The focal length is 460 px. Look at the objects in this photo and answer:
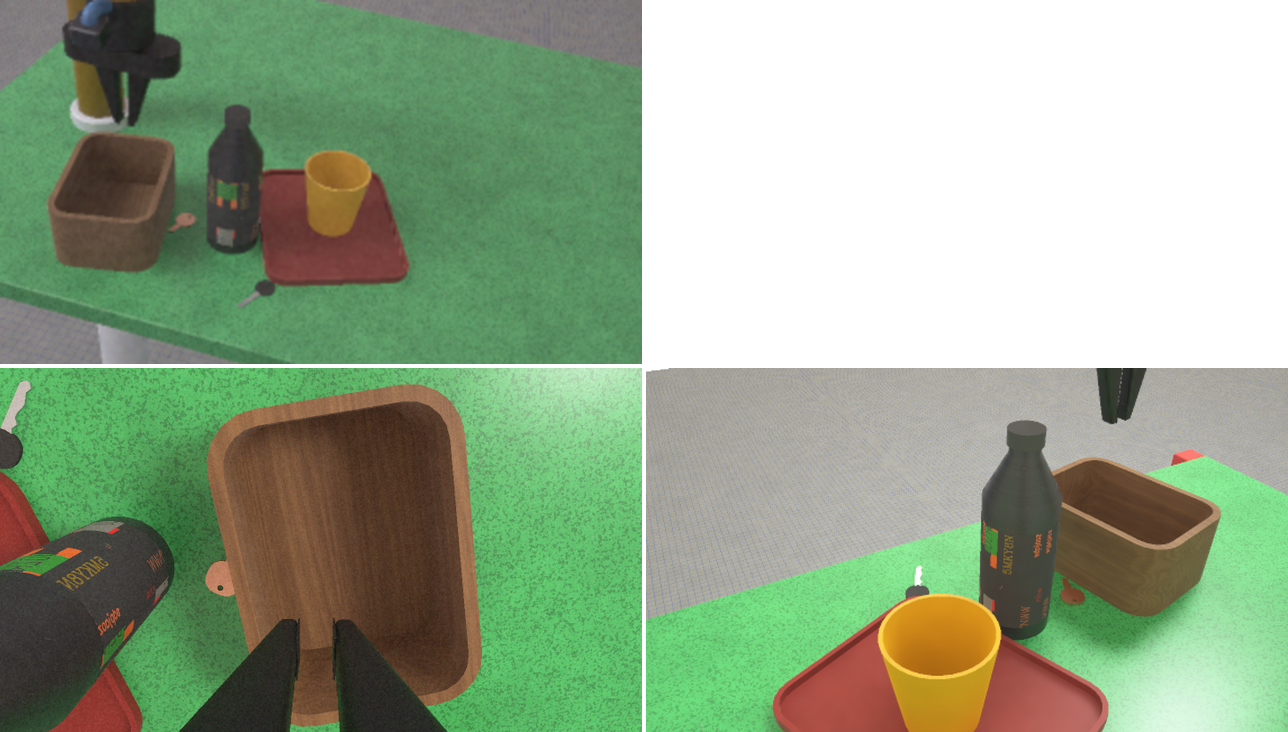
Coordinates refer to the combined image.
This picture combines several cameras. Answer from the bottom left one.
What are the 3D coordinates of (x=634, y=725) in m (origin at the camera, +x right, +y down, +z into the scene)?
(0.248, 0.138, 0.355)

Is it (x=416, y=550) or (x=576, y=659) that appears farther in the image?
(x=576, y=659)

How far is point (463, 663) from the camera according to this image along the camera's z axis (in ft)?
0.824

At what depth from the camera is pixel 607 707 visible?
0.349 metres

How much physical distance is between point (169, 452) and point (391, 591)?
170 mm

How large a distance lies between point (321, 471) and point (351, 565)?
6.6 cm

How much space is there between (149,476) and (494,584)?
9.51 inches

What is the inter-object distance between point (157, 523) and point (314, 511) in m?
0.102

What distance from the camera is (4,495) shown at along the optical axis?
28.0cm

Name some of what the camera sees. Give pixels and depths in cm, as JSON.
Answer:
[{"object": "bin", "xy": [353, 535], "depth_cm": 30.2}, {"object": "key", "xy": [220, 578], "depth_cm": 30.6}, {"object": "bottle", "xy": [51, 626], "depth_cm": 17.1}]

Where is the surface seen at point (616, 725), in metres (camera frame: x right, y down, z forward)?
(0.233, 0.138, 0.354)

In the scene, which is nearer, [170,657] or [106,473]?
[106,473]

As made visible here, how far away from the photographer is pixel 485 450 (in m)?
0.294

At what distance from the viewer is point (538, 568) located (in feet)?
1.039

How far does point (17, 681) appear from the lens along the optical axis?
158 millimetres

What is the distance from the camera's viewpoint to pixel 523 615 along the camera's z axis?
32.6 cm

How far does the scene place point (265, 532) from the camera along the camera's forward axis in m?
0.299

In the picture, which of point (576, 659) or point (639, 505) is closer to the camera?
point (639, 505)
